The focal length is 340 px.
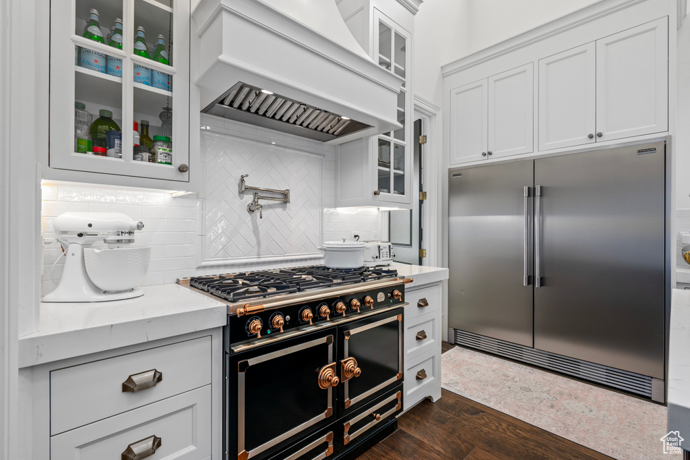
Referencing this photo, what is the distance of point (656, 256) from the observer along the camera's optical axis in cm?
228

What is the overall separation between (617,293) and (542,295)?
48cm

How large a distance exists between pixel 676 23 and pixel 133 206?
140 inches

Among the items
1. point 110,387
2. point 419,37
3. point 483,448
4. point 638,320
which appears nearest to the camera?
point 110,387

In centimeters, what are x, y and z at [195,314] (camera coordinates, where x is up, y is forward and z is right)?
(-29, 116, -52)

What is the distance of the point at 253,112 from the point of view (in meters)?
1.89

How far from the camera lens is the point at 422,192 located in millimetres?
3326

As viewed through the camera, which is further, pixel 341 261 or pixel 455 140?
pixel 455 140

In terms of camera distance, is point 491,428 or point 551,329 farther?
point 551,329

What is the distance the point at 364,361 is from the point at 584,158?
228 cm

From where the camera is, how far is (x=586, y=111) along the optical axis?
2.57m

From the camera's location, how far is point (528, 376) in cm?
263

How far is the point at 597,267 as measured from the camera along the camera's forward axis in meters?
2.50

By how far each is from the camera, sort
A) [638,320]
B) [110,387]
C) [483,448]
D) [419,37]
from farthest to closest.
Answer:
1. [419,37]
2. [638,320]
3. [483,448]
4. [110,387]

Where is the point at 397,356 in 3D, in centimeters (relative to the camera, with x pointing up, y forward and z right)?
(-72, 191, 30)

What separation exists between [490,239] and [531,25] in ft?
7.07

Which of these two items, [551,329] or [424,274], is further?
[551,329]

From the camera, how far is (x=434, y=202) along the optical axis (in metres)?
3.37

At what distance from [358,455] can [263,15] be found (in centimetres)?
216

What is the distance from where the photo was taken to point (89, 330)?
0.96m

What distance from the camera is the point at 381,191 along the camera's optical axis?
2.41 meters

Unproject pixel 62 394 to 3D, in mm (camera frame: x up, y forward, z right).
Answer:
(-462, 940, -793)

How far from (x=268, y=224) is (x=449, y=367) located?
1.93m
